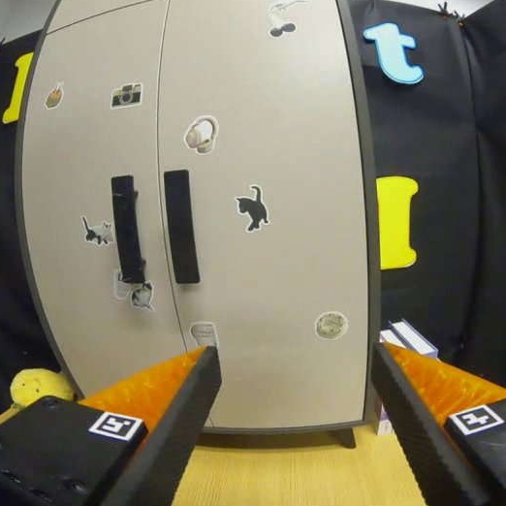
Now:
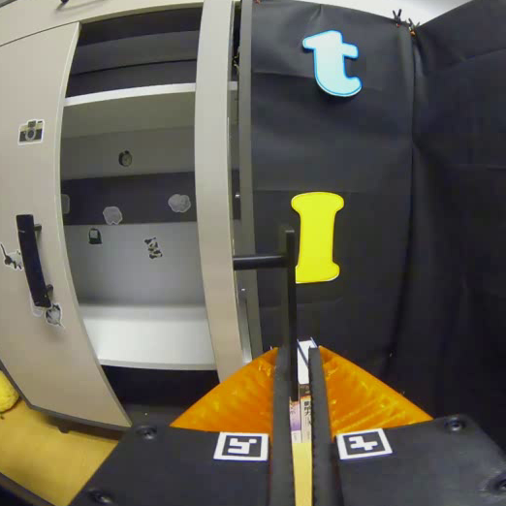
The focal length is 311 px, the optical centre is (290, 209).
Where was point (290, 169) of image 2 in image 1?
hidden
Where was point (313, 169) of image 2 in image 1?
[387, 154]
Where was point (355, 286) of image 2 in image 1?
[430, 272]
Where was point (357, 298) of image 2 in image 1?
[432, 284]
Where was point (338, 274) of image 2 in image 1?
[415, 260]
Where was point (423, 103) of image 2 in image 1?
[481, 89]
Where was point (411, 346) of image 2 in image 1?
[484, 333]
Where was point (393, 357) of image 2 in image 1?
[464, 346]
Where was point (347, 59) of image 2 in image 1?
[406, 49]
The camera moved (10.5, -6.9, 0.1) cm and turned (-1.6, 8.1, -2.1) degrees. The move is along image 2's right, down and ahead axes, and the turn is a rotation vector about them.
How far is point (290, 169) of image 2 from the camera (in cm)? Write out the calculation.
In image 1: hidden, so can't triangulate
Depth by eye ~ 94.2 cm
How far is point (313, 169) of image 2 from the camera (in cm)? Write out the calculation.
In image 1: (387, 154)
Lens distortion: too large to triangulate
Depth by eye ~ 95.4 cm
